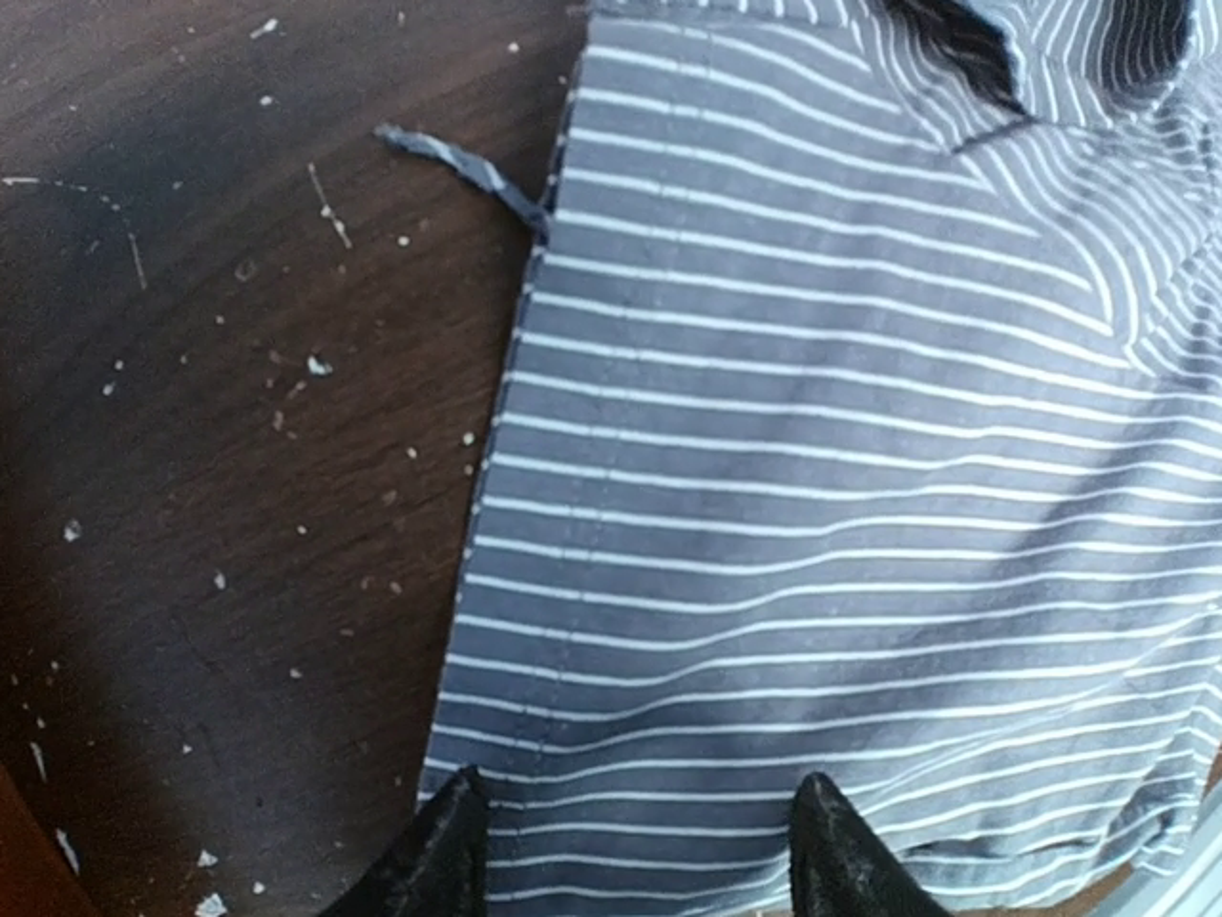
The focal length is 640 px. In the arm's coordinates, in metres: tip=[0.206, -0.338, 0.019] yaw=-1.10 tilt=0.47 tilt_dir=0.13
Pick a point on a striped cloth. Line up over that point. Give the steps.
Striped cloth: pixel (850, 495)
Going straight down, the gripper lands at: (627, 782)
Offset right in the image ≈ 0.039 m
Offset up in the image ≈ 0.048 m
Image right, in the arm's axes = (cos(yaw), sin(yaw)) = (cos(-1.10), sin(-1.10)) = (0.454, -0.891)
Image up, in the arm's axes = (-sin(yaw), cos(yaw)) = (0.891, 0.454)
Move = offset right * image right + offset up * image up = 0.039 * (0.454, -0.891) + 0.048 * (0.891, 0.454) = (0.060, -0.013) m
New position = tip + move = (0.206, -0.338) + (0.060, -0.013) = (0.266, -0.351) m
Length of the move = sqrt(0.060^2 + (-0.013)^2) = 0.061 m
Lined up before the move (within 0.02 m)? 0.061 >= 0.02, so no
